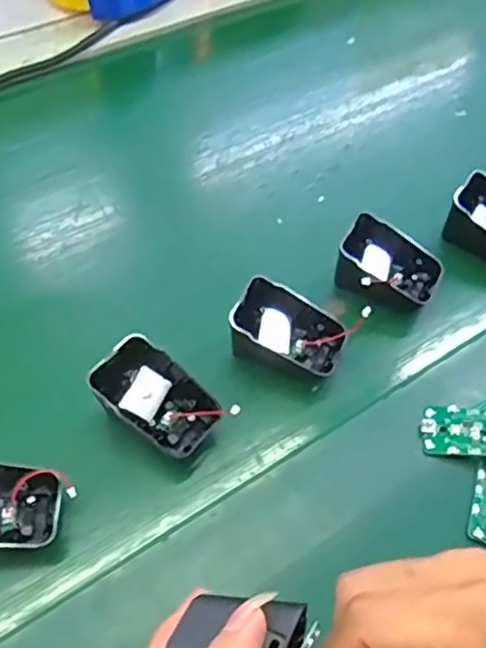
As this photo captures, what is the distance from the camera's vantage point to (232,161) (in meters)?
0.552

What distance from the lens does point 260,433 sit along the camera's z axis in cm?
39.4

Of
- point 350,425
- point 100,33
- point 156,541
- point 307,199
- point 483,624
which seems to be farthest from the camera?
point 100,33

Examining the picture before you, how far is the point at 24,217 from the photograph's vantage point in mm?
625

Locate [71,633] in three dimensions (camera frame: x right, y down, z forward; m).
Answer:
(-0.082, 0.148, 0.313)

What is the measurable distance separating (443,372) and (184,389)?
160 mm

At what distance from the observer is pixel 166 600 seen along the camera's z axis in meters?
0.330

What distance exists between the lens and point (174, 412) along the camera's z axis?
380 millimetres

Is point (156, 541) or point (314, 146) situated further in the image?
point (314, 146)

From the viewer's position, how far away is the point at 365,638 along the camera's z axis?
0.217 meters

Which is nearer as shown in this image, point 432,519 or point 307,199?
point 432,519

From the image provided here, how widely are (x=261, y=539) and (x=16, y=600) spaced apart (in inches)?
5.01

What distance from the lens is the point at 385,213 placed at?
1.620ft

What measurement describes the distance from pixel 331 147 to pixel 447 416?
0.258 metres

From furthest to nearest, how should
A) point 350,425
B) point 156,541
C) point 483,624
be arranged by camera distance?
point 350,425 > point 156,541 > point 483,624

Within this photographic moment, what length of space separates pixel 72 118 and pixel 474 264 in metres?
0.392

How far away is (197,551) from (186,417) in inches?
2.99

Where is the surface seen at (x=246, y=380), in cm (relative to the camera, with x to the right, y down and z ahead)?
(0.3, 3.6, 42.0)

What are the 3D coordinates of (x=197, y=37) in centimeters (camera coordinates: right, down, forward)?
(-4.5, -29.2, 72.1)

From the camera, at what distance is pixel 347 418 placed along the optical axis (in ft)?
1.289

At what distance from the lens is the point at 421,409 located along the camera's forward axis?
391 mm

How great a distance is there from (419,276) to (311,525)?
18.8 cm

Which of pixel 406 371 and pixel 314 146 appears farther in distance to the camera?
pixel 314 146
